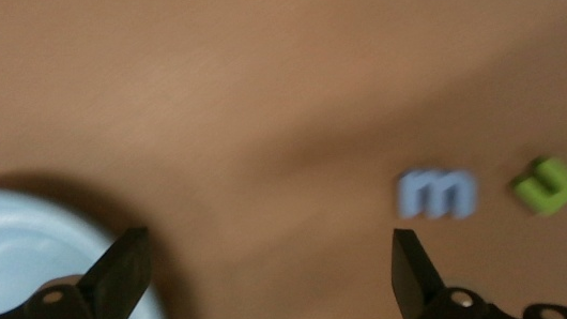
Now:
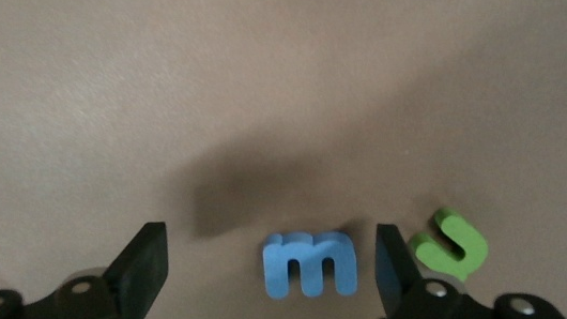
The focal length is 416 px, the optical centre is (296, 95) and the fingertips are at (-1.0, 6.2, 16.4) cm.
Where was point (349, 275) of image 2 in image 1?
[467, 202]
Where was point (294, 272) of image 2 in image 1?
[422, 198]
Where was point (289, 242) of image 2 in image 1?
[419, 175]
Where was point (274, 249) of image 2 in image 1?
[407, 181]
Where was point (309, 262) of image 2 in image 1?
[434, 191]
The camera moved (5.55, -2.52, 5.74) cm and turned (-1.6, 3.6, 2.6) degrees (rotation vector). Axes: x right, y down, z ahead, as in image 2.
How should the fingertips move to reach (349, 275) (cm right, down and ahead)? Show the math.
In image 1: (467, 202)
Lens distortion: small
With the camera's turn undone = (467, 202) rotated by (1.6, -3.6, -2.6) degrees = (440, 180)
Parallax in y = 180 − 275 = -95 px
Pixels from centre = 180 − 95 = 85 px
Depth = (focal length × move down − pixels from centre × move ahead) / parallax = (416 × (-2.52) − 85 × 5.74) / (-95) = (-1048.32 − 487.9) / (-95) = -1536.22 / (-95) = 16.2 cm
Right of the camera = (x − centre x) × depth / focal length = (349 − 296) × 16.2 / 416 = 2.1 cm
Down from the camera = (y − centre y) × depth / focal length = (275 − 95) × 16.2 / 416 = 7.0 cm
Offset = (right, down, depth) − fingertips = (2.1, 7.0, 16.2) − (-1.0, 6.2, 16.4) = (3.1, 0.8, -0.2) cm
Would closing now pinch that exact spot? maybe
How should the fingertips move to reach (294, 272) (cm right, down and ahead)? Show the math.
In image 1: (422, 198)
Lens distortion: small
With the camera's turn undone = (422, 198) rotated by (1.6, -3.6, -2.6) degrees = (397, 179)
Parallax in x = 397 − 294 = 103 px
Pixels from centre = 397 − 296 = 101 px
Depth = (focal length × move right − pixels from centre × move ahead) / parallax = (416 × 5.55 − 101 × 5.74) / 103 = (2308.8 − 579.74) / 103 = 1729.06 / 103 = 16.8 cm
Right of the camera = (x − centre x) × depth / focal length = (294 − 296) × 16.8 / 416 = -0.1 cm
Down from the camera = (y − centre y) × depth / focal length = (272 − 95) × 16.8 / 416 = 7.1 cm
Offset = (right, down, depth) − fingertips = (-0.1, 7.1, 16.8) − (-1.0, 6.2, 16.4) = (0.9, 0.9, 0.4) cm
Would closing now pinch that exact spot? maybe
